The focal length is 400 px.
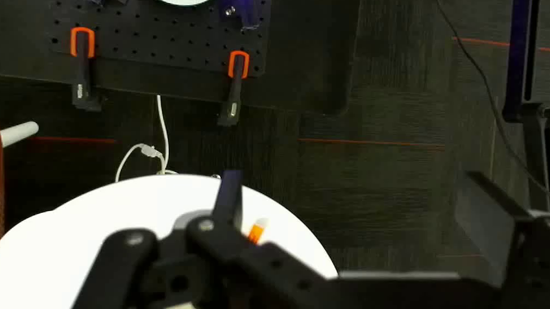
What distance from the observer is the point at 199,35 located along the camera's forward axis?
22.18 inches

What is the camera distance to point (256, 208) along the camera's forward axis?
646mm

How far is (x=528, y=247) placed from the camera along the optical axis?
99 millimetres

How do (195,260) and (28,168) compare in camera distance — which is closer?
(195,260)

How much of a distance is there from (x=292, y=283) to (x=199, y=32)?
1.738 feet

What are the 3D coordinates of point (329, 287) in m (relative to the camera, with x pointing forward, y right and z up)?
(0.085, 0.011, -0.028)

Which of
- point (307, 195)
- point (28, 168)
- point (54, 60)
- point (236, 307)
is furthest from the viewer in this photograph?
point (307, 195)

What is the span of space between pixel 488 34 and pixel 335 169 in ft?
2.829

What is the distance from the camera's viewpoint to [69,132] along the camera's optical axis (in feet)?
4.015

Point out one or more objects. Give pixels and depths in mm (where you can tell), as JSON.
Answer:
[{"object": "marker", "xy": [256, 232]}, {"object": "black robot bench", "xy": [303, 53], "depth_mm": 614}]

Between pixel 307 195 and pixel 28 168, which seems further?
pixel 307 195

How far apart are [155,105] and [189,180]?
740 millimetres

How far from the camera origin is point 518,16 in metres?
0.521

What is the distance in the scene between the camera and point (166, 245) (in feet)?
0.381

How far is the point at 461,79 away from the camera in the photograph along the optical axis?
1616mm

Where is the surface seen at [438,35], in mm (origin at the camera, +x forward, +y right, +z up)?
(1567, 646, 471)

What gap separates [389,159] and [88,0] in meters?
1.262

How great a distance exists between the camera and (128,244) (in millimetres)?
105
